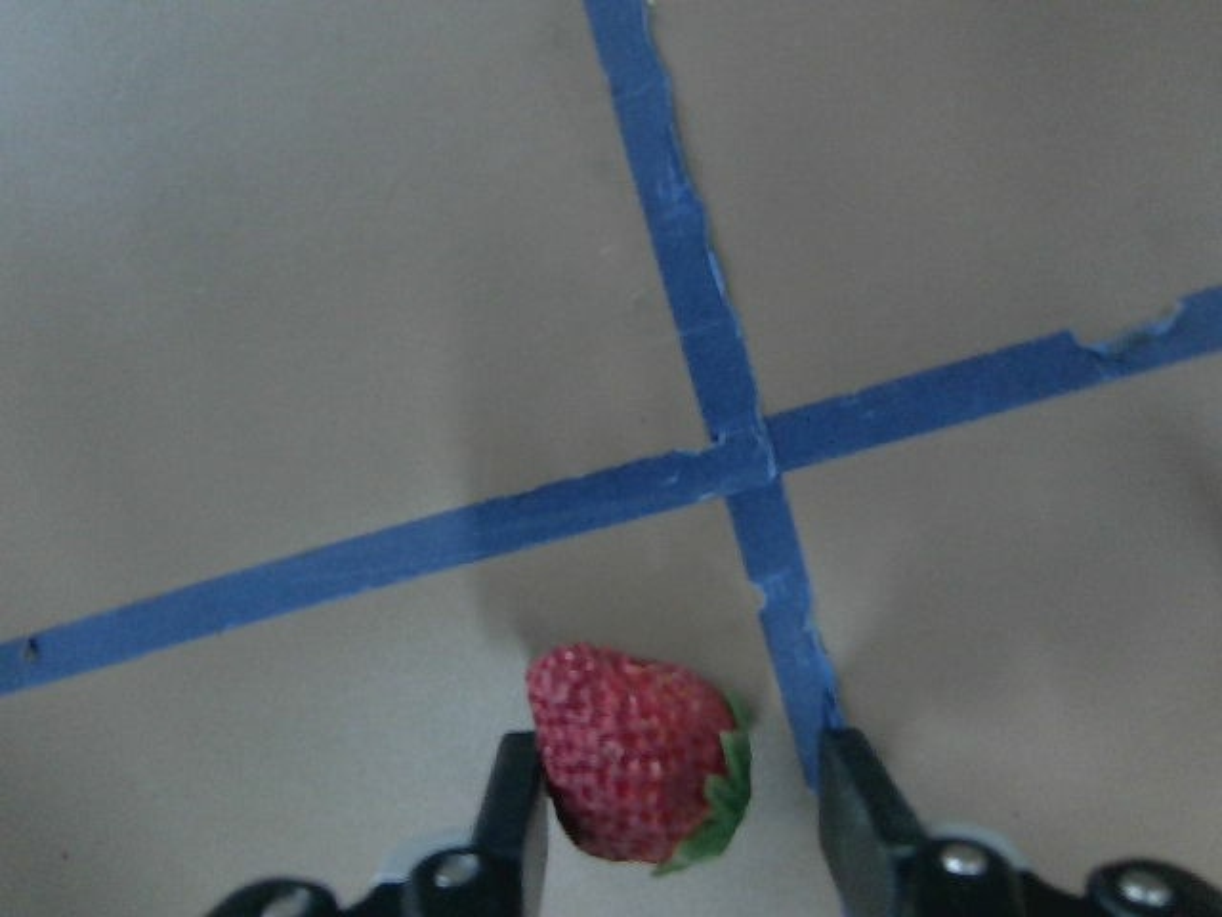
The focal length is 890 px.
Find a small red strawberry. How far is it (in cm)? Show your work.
Location: (642, 744)
Edge pixels: (622, 654), (672, 870)
Span in the image = √((672 - 622)² + (870 - 654)²) = 222 px
Actual span ≈ 3.4 cm
Distance = focal length · actual span / span in the image = 890 · 3.4 / 222 = 13.6 cm
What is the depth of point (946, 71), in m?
0.13
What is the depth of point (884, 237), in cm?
13.9
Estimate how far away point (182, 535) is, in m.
0.16
